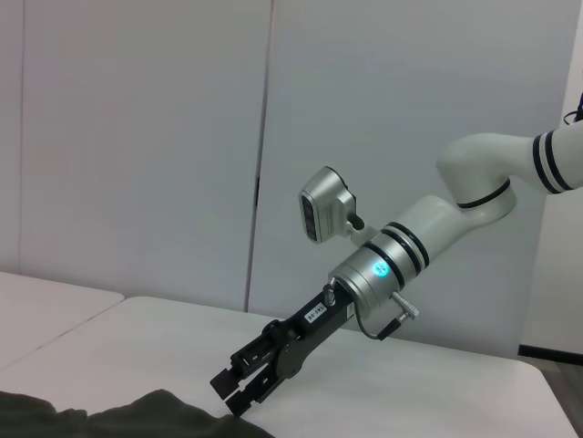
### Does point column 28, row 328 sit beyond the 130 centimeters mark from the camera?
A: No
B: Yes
A

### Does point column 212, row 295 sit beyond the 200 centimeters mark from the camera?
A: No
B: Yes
A

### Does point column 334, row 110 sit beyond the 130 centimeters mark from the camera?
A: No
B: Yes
A

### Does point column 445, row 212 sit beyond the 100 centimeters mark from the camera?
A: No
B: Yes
A

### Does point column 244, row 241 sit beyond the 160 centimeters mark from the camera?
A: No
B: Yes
A

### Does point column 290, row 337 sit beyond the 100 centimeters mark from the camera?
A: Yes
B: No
B

